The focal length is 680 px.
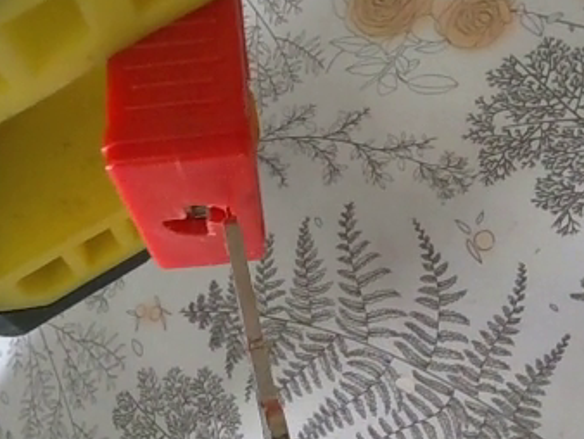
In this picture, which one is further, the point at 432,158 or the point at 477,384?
the point at 432,158

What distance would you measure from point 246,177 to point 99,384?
0.244 metres

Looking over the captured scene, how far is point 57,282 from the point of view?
0.443 ft

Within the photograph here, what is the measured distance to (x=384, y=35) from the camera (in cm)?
28.5

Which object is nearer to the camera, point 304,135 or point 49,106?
point 49,106

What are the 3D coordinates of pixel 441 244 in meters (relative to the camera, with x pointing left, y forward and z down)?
(-0.055, 0.247, 0.009)

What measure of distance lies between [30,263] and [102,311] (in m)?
0.204

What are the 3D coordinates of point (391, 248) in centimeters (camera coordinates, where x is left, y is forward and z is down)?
(-3.8, 25.6, 1.1)

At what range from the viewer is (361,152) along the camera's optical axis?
274mm

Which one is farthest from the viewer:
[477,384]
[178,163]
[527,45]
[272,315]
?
[272,315]

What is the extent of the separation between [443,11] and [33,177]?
0.642ft

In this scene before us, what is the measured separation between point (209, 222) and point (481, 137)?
0.170 m

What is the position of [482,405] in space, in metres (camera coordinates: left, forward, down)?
(-0.064, 0.224, 0.062)

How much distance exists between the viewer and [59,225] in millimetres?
127

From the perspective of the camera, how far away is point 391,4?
0.944 ft

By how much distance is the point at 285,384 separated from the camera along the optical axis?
26.2 centimetres

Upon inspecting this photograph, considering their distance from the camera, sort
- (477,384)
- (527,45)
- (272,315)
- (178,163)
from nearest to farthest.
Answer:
(178,163), (477,384), (527,45), (272,315)

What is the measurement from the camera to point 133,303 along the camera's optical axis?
1.025 ft

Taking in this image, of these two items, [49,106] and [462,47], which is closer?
[49,106]

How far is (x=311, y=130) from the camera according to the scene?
11.41 inches

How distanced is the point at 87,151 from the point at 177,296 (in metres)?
0.175

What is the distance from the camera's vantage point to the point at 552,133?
0.781 ft

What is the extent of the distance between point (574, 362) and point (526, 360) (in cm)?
1.5
